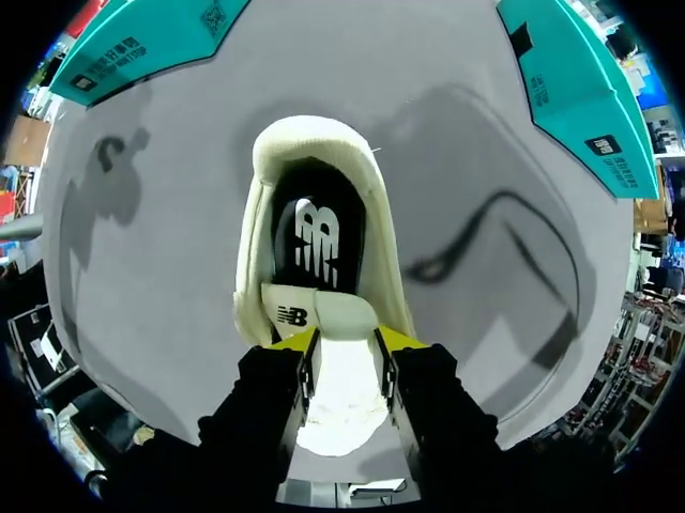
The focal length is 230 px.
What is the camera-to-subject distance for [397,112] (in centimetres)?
18.0

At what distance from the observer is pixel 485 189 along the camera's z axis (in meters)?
0.19

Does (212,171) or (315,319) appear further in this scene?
(212,171)

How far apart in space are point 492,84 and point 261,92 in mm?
262

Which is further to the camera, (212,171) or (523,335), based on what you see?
(523,335)

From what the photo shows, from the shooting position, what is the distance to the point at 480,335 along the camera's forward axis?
0.21 meters

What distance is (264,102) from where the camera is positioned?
17.2cm

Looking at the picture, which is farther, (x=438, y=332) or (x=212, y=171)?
(x=438, y=332)

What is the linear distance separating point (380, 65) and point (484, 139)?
13.0 cm

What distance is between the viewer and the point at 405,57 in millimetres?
172

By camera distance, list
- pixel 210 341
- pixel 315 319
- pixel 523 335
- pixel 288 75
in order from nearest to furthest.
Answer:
pixel 315 319 < pixel 288 75 < pixel 210 341 < pixel 523 335

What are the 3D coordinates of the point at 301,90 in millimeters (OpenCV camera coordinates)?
(-43, -146, 173)

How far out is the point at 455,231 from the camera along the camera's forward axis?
194mm

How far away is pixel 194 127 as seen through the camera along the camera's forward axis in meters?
0.17

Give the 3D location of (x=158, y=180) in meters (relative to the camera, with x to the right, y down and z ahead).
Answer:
(-0.201, -0.070, 0.172)

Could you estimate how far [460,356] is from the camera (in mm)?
209

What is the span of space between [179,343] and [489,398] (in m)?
0.41

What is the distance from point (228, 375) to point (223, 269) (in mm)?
124

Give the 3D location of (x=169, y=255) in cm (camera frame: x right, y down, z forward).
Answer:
(-18.3, 1.0, 18.2)

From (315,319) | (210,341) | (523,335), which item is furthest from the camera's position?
(523,335)

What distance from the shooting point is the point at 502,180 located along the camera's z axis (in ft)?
0.63

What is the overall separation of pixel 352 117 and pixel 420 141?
0.07m

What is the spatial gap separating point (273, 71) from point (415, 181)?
180 mm
